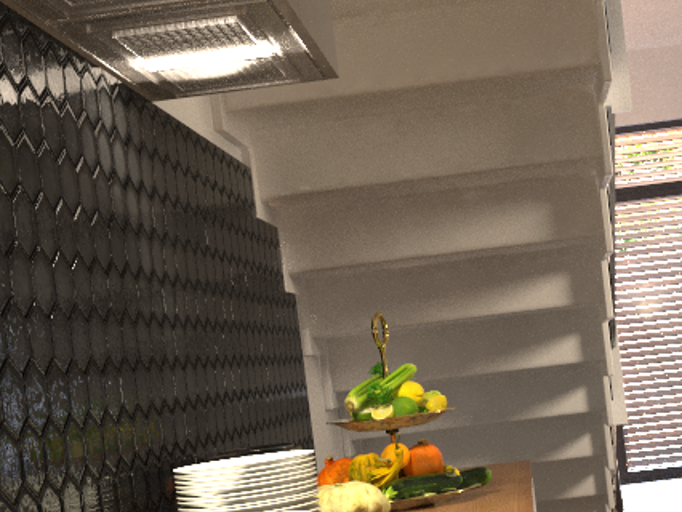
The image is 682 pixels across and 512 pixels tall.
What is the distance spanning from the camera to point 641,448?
11.5 m

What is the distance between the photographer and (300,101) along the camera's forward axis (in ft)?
10.8

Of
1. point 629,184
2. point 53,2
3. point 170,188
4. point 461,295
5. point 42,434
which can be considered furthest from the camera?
point 629,184

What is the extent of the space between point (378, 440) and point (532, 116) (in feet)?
5.91

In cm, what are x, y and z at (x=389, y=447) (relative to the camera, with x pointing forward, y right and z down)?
(297, 10, 40)

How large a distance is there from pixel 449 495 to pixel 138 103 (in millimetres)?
1031

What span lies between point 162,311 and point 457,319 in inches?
68.1

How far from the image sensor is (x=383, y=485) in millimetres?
2925

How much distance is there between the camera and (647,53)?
11.5 meters

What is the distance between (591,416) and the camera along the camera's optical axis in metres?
4.89

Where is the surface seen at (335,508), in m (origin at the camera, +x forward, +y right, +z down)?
(2.71, -0.01, 0.48)

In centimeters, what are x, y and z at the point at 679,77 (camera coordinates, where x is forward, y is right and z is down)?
(1145, 273, -144)

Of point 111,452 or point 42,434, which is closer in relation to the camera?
point 42,434

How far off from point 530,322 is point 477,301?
335mm

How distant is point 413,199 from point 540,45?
2.40 ft

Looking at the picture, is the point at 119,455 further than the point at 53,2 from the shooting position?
Yes

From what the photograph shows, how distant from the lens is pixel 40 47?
6.71 feet

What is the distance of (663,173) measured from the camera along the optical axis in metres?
11.6

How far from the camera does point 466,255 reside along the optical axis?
3.92m

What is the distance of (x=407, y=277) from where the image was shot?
4.12m

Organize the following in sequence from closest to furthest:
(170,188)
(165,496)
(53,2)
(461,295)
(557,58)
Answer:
(53,2)
(165,496)
(170,188)
(557,58)
(461,295)

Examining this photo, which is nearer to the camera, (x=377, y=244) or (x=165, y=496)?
(x=165, y=496)

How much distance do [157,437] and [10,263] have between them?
63 centimetres
